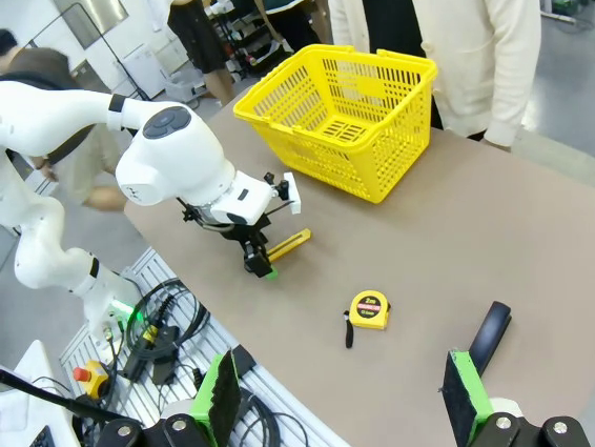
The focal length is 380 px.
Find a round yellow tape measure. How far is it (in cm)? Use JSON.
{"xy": [370, 306], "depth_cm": 58.3}
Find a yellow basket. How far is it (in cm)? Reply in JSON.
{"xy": [342, 114], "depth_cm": 89.1}
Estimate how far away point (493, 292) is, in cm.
55.5
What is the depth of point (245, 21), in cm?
269.4
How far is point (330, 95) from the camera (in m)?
0.866
